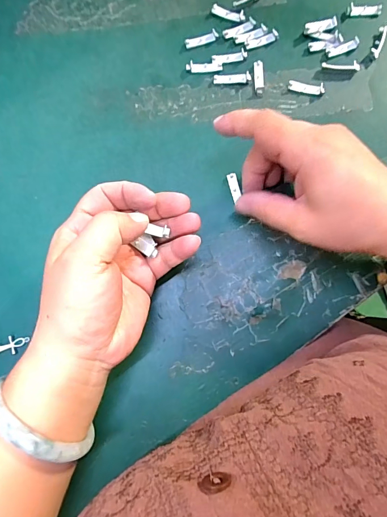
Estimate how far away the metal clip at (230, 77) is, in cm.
29.7
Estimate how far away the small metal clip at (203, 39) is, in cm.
30.4
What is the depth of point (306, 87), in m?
0.292
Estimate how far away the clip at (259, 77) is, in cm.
29.7
